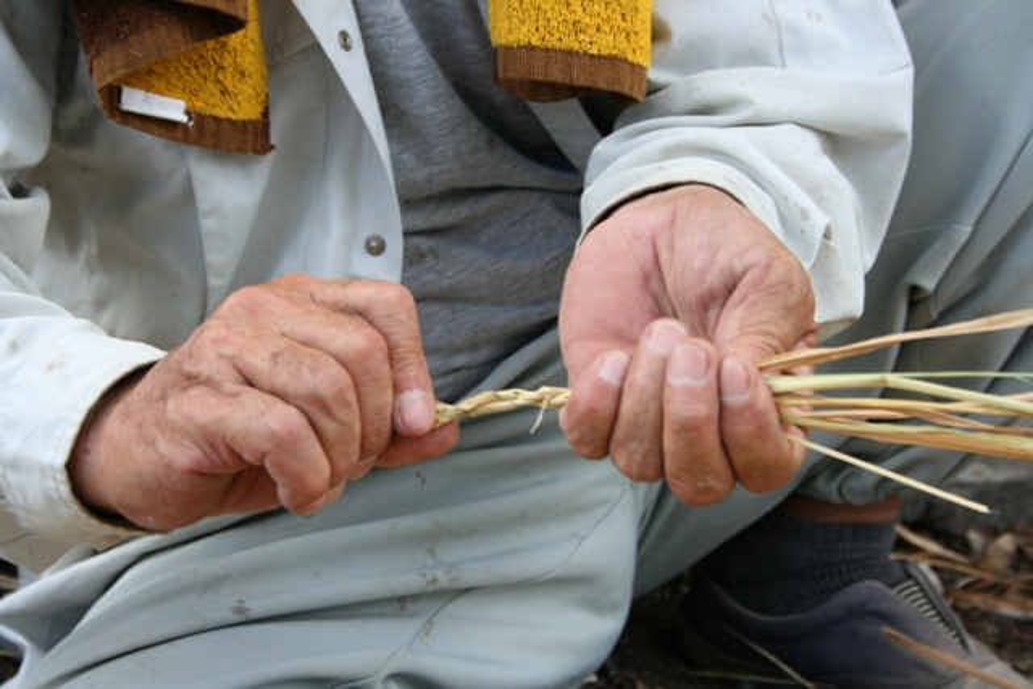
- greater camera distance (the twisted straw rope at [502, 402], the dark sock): The dark sock.
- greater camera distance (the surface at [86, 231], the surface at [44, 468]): The surface at [86, 231].
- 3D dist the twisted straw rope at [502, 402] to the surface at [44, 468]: 157 millimetres.
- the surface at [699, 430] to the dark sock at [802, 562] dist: 333 millimetres.
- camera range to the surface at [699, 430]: 542 millimetres.
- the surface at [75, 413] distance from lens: 568 millimetres.
